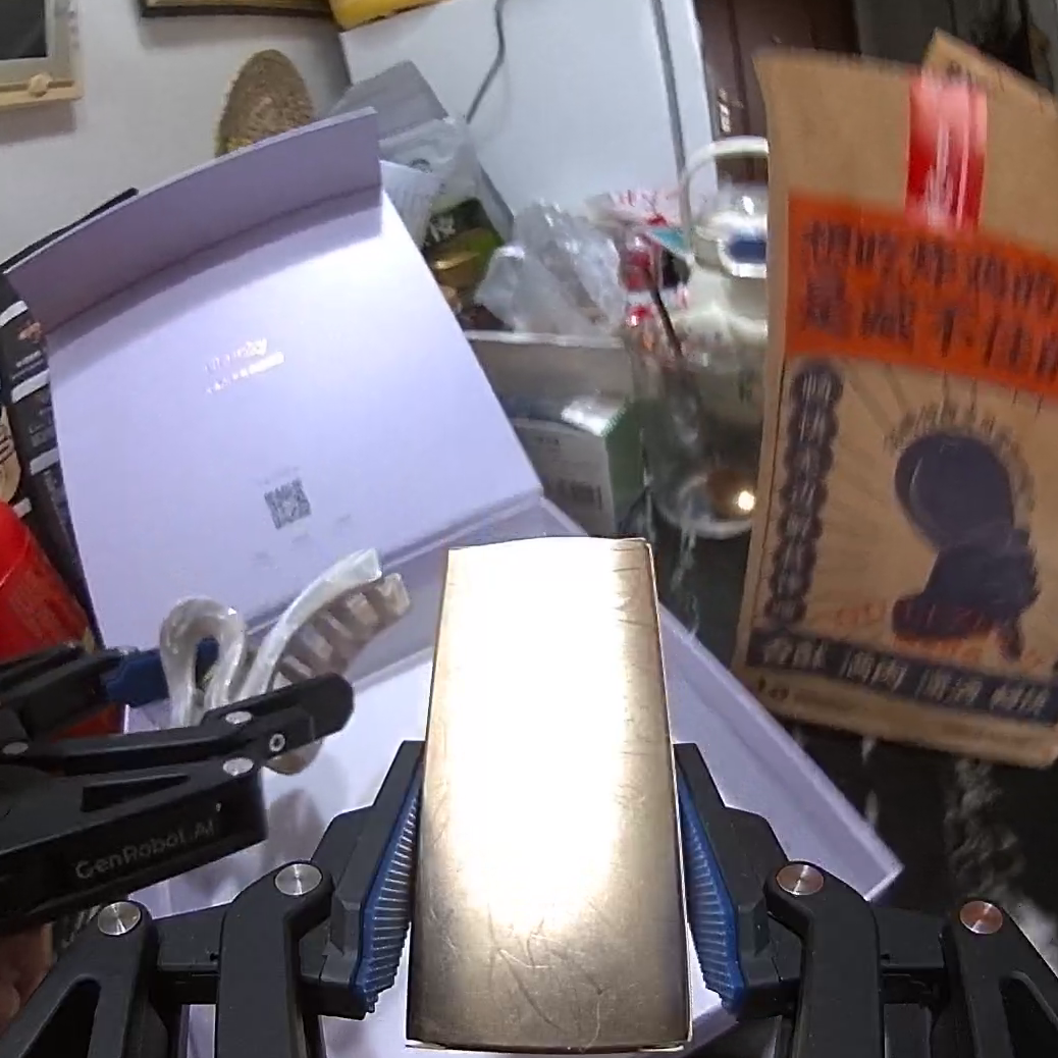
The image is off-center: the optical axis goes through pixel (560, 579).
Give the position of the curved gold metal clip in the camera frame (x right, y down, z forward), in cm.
0.0, 3.7, 10.1
